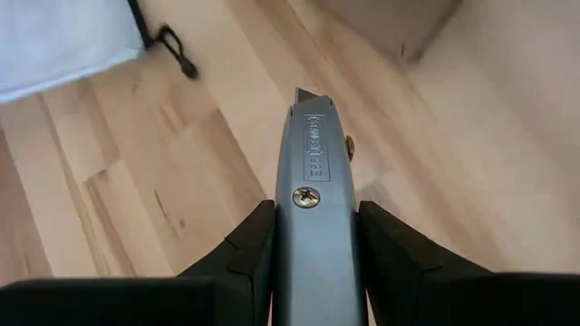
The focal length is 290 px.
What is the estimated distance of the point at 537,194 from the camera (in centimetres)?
18.8

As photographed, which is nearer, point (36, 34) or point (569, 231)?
point (569, 231)

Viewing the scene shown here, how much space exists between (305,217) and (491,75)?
197 millimetres

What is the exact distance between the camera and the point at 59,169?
23.9 centimetres

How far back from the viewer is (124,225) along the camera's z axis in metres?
0.222

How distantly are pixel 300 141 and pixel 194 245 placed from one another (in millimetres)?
143

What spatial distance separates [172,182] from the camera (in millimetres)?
223

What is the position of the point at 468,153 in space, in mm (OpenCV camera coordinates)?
(122, -7, 198)

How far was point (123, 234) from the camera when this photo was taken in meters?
0.221

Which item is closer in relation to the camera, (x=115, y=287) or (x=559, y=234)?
(x=115, y=287)

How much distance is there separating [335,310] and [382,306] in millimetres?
15

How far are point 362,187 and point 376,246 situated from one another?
0.125 m

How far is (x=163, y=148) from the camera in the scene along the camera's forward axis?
229mm

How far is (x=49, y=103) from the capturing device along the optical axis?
0.251m

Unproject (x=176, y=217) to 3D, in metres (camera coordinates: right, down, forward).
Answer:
(-0.083, 0.040, 0.218)

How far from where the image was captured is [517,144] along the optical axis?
195 millimetres

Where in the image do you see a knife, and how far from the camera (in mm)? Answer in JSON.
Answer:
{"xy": [314, 213], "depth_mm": 90}

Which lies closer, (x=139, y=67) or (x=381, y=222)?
(x=381, y=222)
